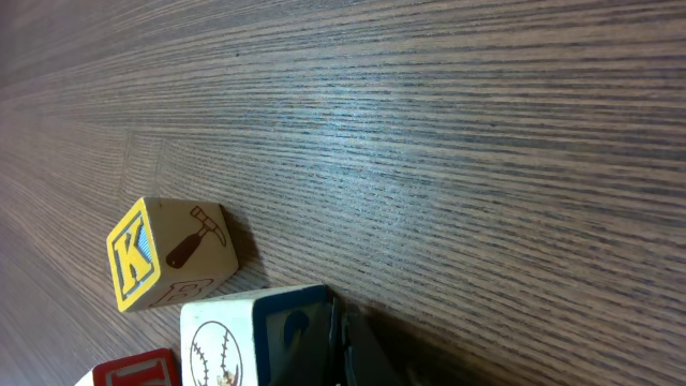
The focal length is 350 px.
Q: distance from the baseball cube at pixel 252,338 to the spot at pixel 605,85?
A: Roughly 0.09 m
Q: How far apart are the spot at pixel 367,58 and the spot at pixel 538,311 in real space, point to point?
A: Roughly 0.08 m
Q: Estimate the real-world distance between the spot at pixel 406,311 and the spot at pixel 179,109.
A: Roughly 0.14 m
